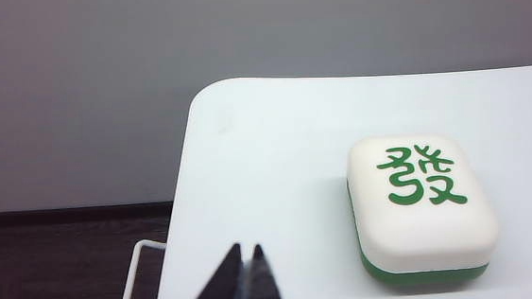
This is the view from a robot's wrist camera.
(1) How much jaw opening does the foam mahjong require? Round it. Answer in a sentence.
Solution: I'd put it at 8 centimetres.
